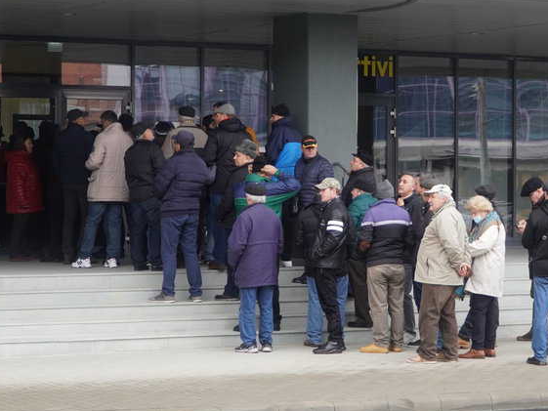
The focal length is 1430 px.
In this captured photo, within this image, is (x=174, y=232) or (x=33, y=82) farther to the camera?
(x=33, y=82)

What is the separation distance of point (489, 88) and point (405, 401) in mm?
13452

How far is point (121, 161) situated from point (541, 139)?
10.0 meters

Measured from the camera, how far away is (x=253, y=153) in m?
14.5

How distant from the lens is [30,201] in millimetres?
17583

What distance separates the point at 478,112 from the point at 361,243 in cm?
1052

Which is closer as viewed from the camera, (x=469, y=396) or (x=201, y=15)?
(x=469, y=396)

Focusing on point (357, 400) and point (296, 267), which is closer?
point (357, 400)

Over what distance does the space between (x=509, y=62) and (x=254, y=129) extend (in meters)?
4.92

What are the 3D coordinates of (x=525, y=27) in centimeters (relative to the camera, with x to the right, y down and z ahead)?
(345, -244, 1947)

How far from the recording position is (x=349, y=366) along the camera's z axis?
42.2 feet

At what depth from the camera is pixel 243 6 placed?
1725 cm

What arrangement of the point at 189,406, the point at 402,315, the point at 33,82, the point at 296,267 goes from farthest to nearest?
the point at 33,82, the point at 296,267, the point at 402,315, the point at 189,406

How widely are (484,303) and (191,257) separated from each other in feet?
10.4

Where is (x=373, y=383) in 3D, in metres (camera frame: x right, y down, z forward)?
(0.82, 1.46, 11.76)

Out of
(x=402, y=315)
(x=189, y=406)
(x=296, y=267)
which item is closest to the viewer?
(x=189, y=406)

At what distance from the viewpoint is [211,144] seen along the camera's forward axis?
15.6m

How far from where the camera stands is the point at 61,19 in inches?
729

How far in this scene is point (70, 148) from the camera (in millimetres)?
16766

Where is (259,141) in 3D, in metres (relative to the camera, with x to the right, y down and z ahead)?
(-0.22, -0.96, 21.31)

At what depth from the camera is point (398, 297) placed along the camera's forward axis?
13.6 metres

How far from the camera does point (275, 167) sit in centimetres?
1533

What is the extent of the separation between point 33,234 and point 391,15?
207 inches
